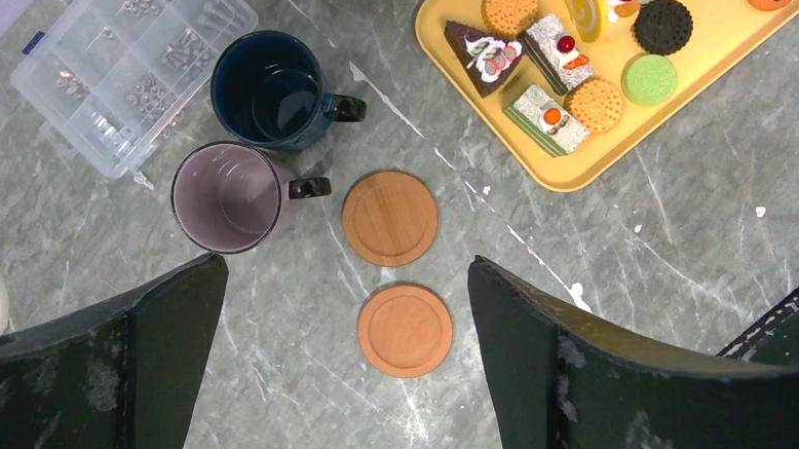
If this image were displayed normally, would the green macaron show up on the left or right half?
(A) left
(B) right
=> B
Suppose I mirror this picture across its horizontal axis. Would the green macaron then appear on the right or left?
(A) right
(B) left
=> A
